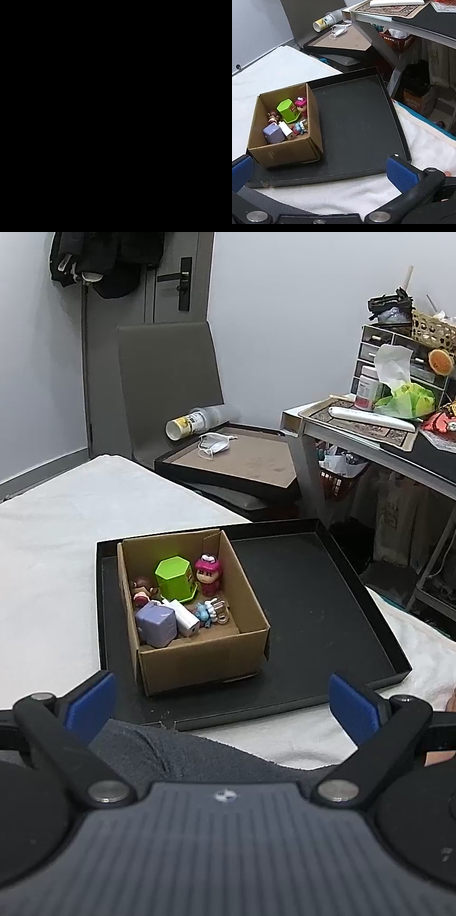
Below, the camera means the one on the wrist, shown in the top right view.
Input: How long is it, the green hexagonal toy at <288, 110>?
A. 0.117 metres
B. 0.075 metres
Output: B. 0.075 metres
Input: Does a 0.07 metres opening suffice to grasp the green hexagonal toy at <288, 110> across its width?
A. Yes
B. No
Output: A. Yes
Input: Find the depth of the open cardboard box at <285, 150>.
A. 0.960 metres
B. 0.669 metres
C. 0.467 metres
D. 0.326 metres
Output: C. 0.467 metres
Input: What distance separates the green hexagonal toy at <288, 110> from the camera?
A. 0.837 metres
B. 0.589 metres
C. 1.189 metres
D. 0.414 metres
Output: B. 0.589 metres
